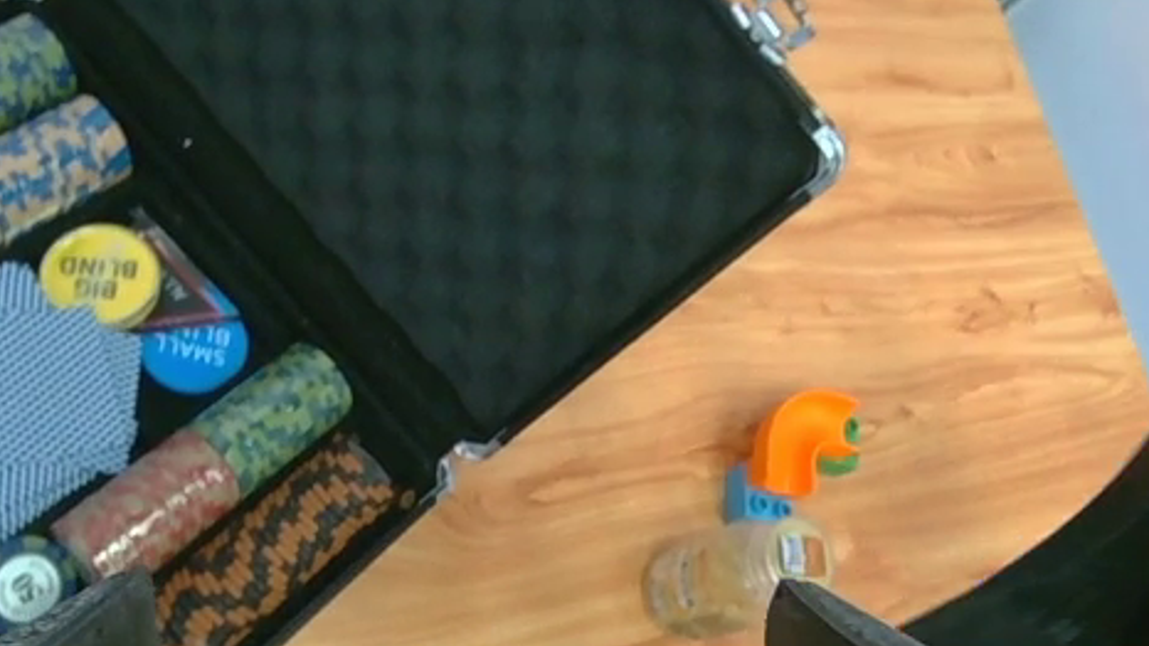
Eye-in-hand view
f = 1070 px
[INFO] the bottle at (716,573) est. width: 4.9 cm
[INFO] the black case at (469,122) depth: 44.1 cm
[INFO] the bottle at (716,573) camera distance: 50.5 cm
